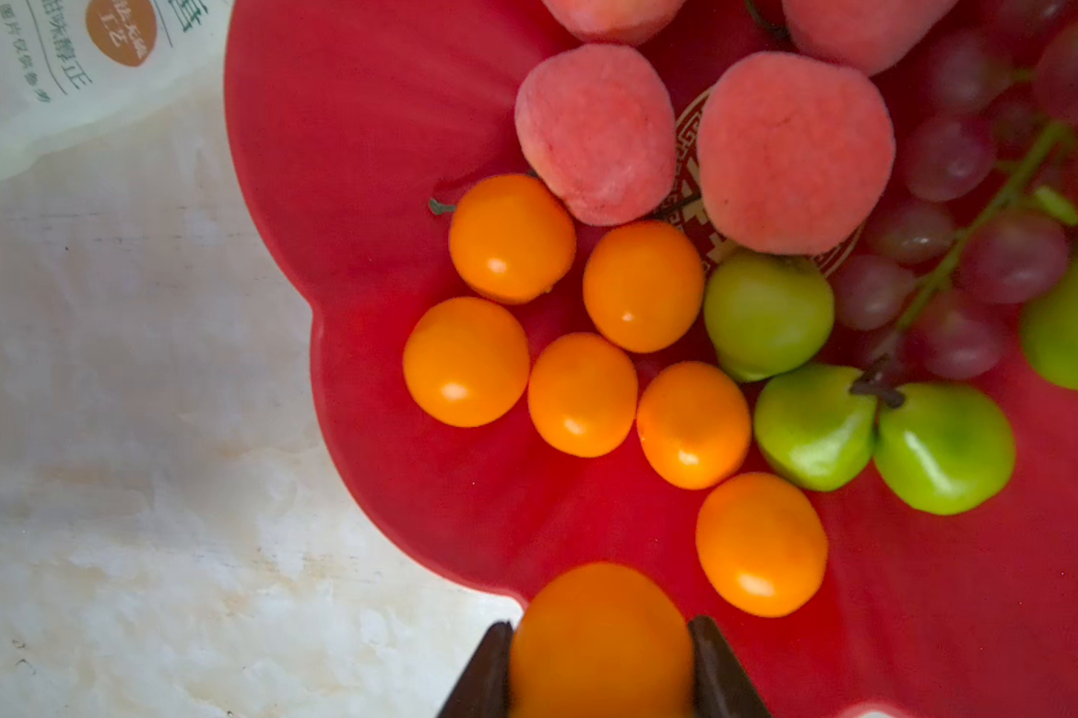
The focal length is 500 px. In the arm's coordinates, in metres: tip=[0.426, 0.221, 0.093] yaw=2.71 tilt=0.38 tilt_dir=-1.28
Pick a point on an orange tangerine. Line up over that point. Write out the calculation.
Orange tangerine: at (599, 700)
Spot straight below the gripper: (598, 648)
Gap right in the picture: about 0.006 m
Gap up in the picture: about 0.007 m, after correcting for the viewing angle (in raw pixels, the point is below the landing spot)
Picture right, in the arm's axes = (cos(yaw), sin(yaw)) = (cos(2.71), sin(2.71)) = (-0.908, 0.418)
Picture up, in the arm's axes = (-sin(yaw), cos(yaw)) = (-0.418, -0.908)
Move = gap right * picture right + gap up * picture up = 0.006 * (-0.908, 0.418) + 0.007 * (-0.418, -0.908) = (-0.008, -0.004) m
New position = tip + move = (0.426, 0.221) + (-0.008, -0.004) = (0.418, 0.217) m
Length of the move = sqrt((-0.008)^2 + (-0.004)^2) = 0.009 m
Lined up before the move (within 0.02 m)? 0.009 < 0.02, so yes
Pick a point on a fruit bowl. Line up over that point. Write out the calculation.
Fruit bowl: at (371, 131)
Spot straight below the gripper: (598, 648)
Gap right in the picture: about -0.073 m
Gap up in the picture: about 0.099 m
Picture right, in the arm's axes = (cos(yaw), sin(yaw)) = (cos(2.71), sin(2.71)) = (-0.908, 0.418)
Picture up, in the arm's axes = (-sin(yaw), cos(yaw)) = (-0.418, -0.908)
Move = gap right * picture right + gap up * picture up = -0.073 * (-0.908, 0.418) + 0.099 * (-0.418, -0.908) = (0.025, -0.120) m
New position = tip + move = (0.426, 0.221) + (0.025, -0.120) = (0.451, 0.101) m
Length of the move = sqrt(0.025^2 + (-0.120)^2) = 0.123 m
Lined up before the move (within 0.02 m)? 0.123 >= 0.02, so no
